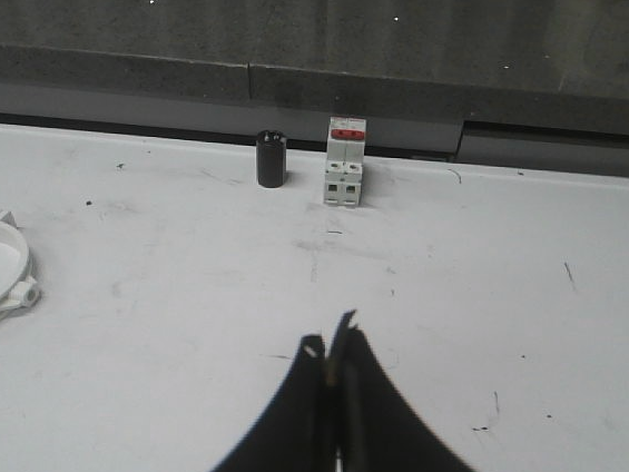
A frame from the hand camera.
How far into the scene is the point at column 611, row 380, counting from the camera? I need it in centimetres.
40.0
Can you tell if the point at column 597, row 282 is more than 21 cm away from the camera?
yep
Find the distance between the point at column 11, row 210 and the point at column 597, row 282. I need it in centimetres.
52.7
Which of the point at column 323, row 323 and the point at column 626, row 205 is at the greater distance from the camera?
point at column 626, row 205
In this picture, how far from the camera is the point at column 374, row 85? I need it in centimetres.
54.2
